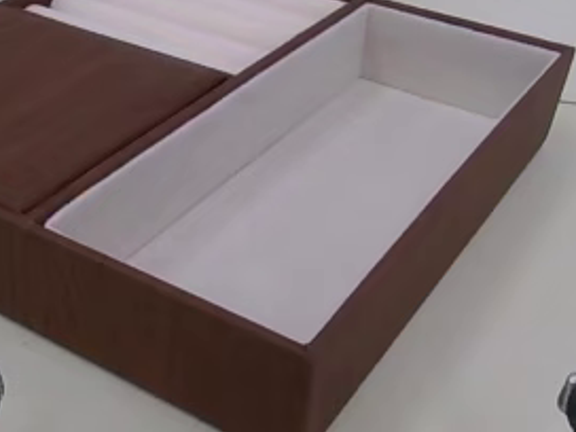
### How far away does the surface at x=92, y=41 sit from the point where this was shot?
That's 23.4 cm.

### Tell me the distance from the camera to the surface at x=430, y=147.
Depth: 24.9 cm.

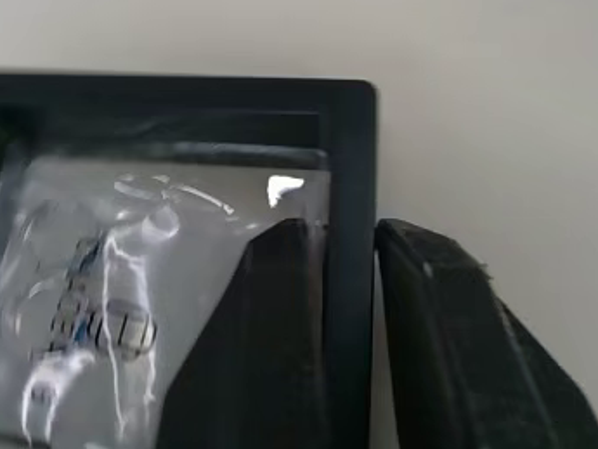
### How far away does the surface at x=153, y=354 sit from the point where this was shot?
That's 9.6 cm.

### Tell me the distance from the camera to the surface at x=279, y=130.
Depth: 10.0 cm.

